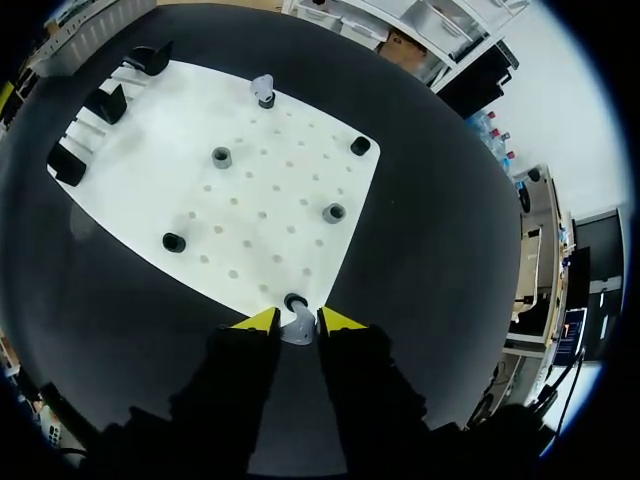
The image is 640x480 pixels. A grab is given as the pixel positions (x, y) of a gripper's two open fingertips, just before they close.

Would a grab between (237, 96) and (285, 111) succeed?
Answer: Yes

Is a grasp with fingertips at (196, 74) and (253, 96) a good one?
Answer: No

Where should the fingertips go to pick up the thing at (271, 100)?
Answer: [[242, 93], [284, 111]]

